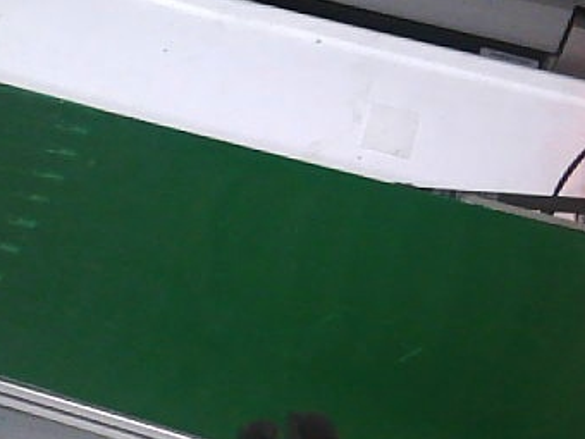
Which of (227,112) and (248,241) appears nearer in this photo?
(248,241)

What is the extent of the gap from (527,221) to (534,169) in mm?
130

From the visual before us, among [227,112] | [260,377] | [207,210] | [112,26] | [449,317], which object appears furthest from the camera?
[112,26]

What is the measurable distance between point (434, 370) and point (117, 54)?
316mm

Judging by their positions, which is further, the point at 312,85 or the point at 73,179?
the point at 312,85

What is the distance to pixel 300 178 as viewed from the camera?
391 millimetres

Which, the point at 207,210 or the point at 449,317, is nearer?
the point at 449,317

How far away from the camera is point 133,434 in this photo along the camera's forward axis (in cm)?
31.6

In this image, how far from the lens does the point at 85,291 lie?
13.63 inches

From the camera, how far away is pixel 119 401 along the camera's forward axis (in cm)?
31.7

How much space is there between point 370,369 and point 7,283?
0.499ft

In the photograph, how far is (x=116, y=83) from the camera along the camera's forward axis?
0.53 metres

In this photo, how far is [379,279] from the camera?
360mm

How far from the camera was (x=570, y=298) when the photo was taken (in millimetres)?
360

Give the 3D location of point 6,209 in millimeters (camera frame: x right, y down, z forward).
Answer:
(-125, -4, 369)

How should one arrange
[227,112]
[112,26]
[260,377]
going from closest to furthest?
[260,377]
[227,112]
[112,26]

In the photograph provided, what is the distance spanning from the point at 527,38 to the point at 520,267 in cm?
24.2

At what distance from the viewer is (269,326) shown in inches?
13.49

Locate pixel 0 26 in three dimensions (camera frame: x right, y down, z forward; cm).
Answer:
(-18.9, -12.4, 55.4)

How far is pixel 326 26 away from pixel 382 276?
0.26 metres

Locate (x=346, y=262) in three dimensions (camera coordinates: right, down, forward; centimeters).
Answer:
(2.3, 1.9, 36.4)

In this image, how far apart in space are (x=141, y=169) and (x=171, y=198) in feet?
0.07

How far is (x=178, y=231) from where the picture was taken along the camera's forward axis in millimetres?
368
